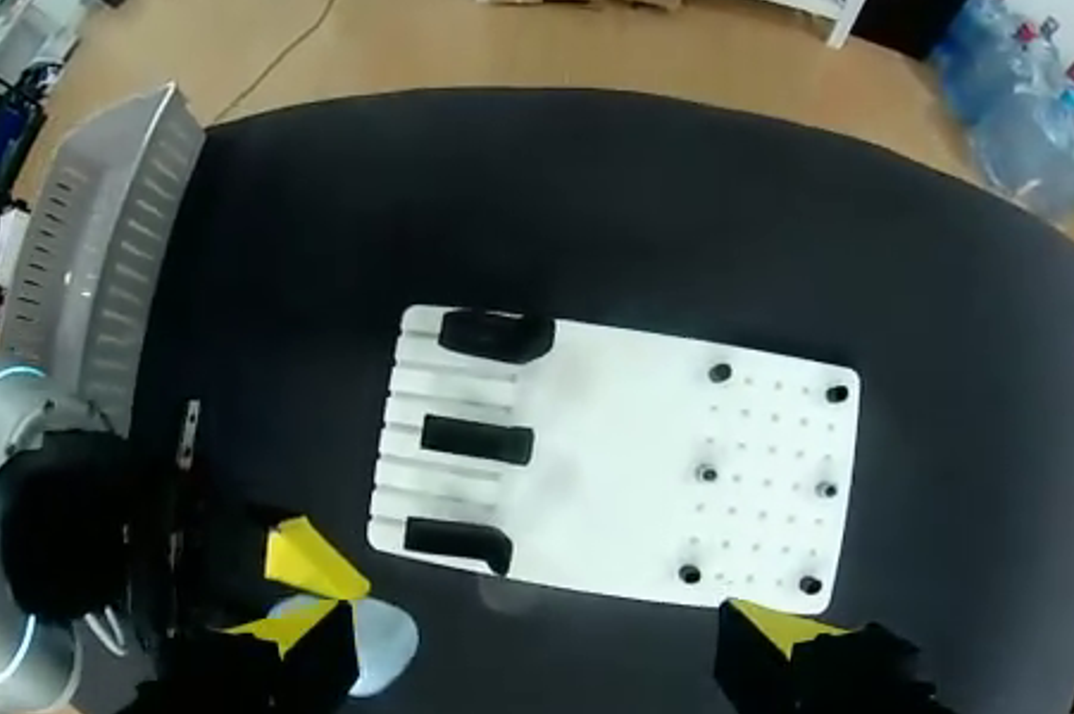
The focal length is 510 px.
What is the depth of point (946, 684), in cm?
26.3
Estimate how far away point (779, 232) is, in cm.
29.5
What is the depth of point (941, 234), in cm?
28.4
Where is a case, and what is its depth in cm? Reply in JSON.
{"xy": [377, 643], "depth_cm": 15.0}
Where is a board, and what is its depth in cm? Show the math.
Location: (634, 472)
Edges: (595, 593), (634, 332)
Apparent size = √((634 - 595)² + (593 - 332)²) = 264 px
Physical size ≈ 15.6 cm
Distance from the camera = focal length · physical size / apparent size = 510 · 15.6 / 264 = 30.1 cm
